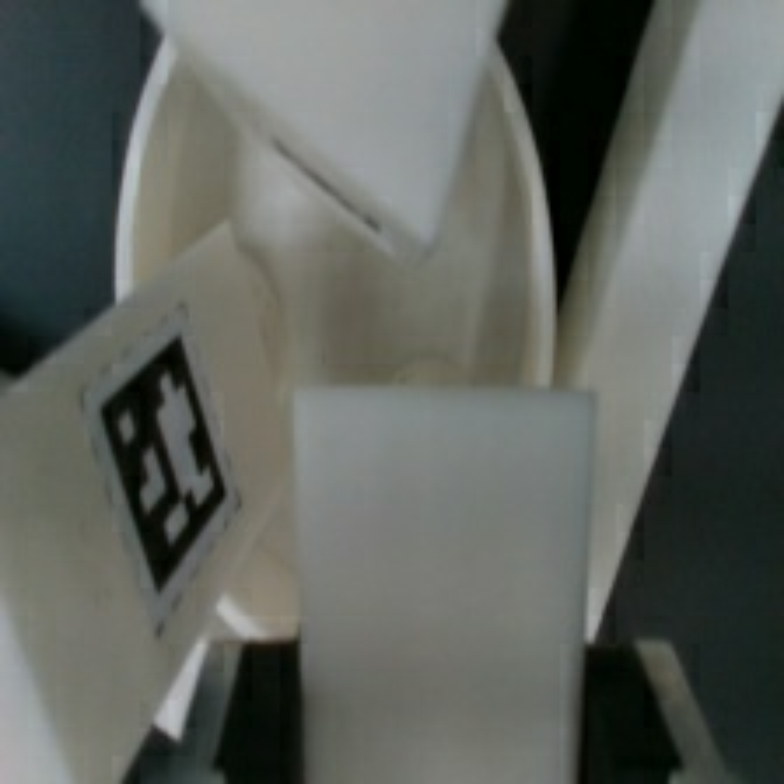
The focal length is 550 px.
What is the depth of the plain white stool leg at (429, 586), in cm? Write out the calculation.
Physical size ≈ 3.8 cm
Opposite edges: (302, 586), (582, 586)
Apparent size = 582 − 302 = 280 px
Depth = focal length × physical size ÷ apparent size = 550 × 3.8 ÷ 280 = 7.5 cm
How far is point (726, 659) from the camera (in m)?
0.162
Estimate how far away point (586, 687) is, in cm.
7.8
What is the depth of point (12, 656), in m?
0.073
